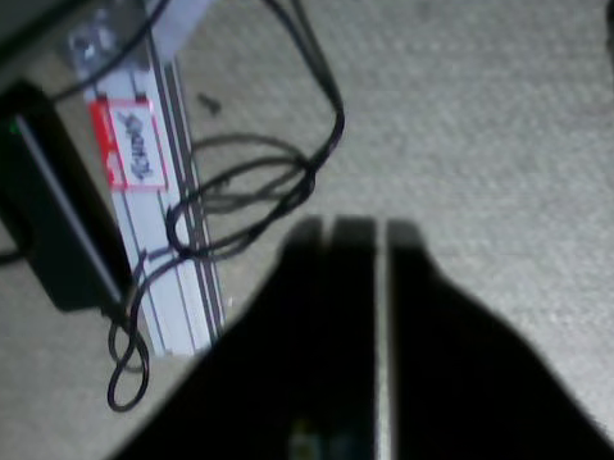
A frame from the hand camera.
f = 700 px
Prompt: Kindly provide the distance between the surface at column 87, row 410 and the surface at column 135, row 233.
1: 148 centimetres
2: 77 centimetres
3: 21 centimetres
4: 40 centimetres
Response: 4

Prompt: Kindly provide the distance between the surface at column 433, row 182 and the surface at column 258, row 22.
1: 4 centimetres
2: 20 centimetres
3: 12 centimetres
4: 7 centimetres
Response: 2

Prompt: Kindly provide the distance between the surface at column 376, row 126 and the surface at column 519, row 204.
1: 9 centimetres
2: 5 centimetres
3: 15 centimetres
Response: 3

